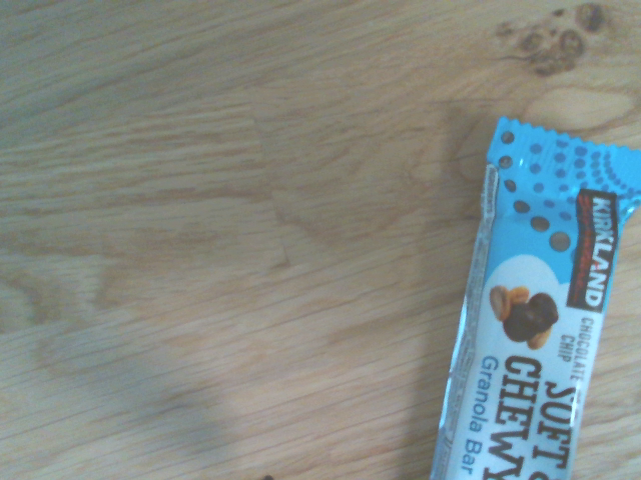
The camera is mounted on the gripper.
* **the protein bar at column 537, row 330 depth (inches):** 5.9
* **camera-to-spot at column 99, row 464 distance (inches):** 6.7
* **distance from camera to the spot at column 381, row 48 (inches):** 6.7
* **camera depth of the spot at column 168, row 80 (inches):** 6.8
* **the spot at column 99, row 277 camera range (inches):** 6.7
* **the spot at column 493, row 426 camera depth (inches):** 5.9
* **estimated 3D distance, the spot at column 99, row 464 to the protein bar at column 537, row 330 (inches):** 4.8
